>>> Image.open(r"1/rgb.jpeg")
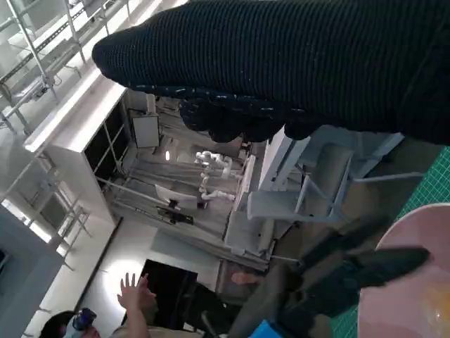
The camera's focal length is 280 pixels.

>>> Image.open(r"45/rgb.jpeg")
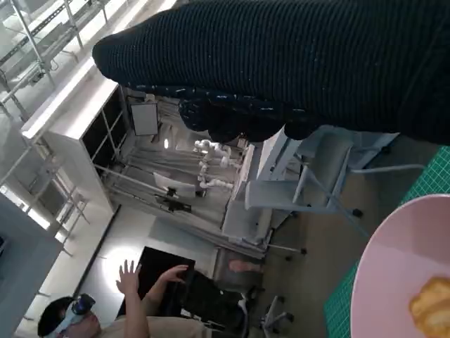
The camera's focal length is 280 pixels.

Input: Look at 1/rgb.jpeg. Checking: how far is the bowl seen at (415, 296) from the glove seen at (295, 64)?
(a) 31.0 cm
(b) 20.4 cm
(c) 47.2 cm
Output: a
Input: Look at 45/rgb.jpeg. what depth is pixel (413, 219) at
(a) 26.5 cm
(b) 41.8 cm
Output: a
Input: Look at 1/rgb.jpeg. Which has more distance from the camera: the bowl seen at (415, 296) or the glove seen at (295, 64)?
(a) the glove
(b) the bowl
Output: b
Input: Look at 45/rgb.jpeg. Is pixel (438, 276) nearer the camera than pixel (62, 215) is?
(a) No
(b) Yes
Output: b
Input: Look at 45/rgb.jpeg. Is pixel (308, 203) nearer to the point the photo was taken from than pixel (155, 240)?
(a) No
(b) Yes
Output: b
